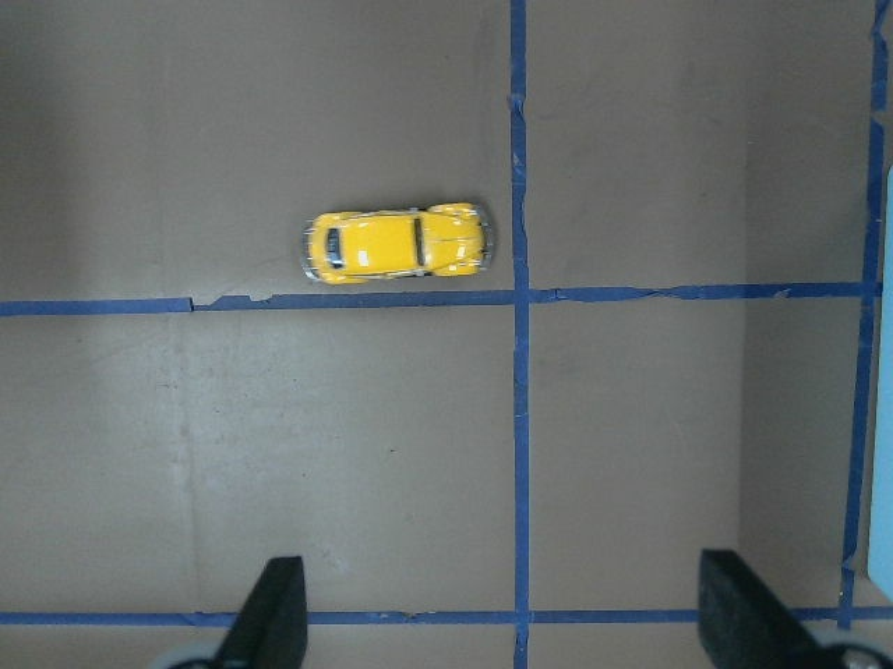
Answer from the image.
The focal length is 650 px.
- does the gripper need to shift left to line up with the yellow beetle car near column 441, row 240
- yes
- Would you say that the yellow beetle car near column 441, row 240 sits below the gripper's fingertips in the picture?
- no
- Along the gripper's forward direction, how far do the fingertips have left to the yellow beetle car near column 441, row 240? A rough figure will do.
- 11 in
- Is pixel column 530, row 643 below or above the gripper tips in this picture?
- below
